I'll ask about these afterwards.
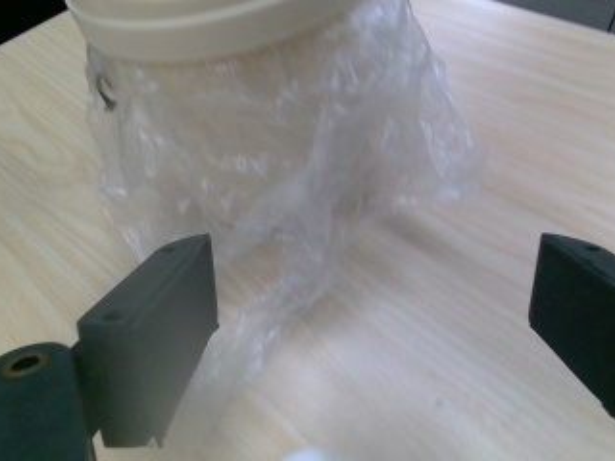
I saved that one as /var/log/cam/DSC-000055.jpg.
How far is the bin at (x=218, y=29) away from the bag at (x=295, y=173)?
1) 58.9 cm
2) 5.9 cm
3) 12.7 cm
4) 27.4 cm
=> 2)
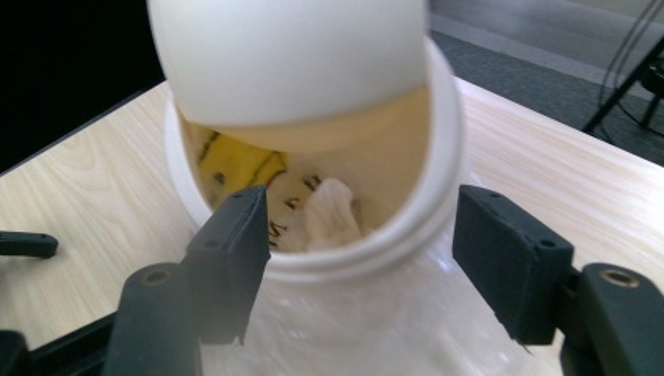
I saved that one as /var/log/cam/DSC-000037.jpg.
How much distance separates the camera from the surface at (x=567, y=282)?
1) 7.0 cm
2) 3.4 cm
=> 1)
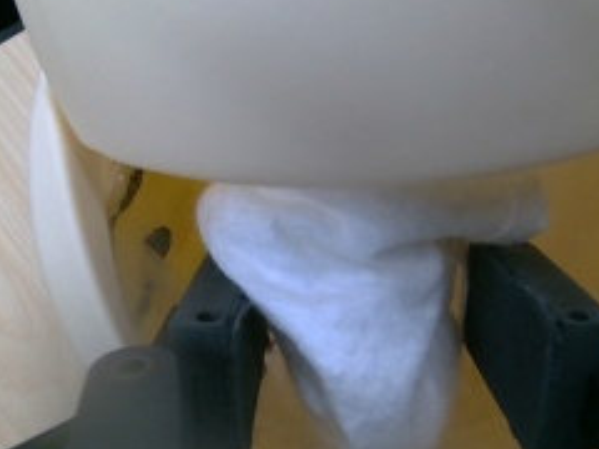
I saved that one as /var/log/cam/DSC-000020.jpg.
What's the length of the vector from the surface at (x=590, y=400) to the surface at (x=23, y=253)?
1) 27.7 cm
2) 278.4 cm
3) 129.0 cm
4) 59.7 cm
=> 1)
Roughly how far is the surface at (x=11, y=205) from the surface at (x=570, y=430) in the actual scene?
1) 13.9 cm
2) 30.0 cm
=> 2)
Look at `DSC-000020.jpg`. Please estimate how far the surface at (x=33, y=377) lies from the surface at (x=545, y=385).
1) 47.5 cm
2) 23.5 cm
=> 2)
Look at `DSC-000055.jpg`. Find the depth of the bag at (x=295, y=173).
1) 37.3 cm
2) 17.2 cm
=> 2)
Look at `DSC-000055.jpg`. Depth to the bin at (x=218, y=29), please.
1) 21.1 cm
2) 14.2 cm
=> 2)
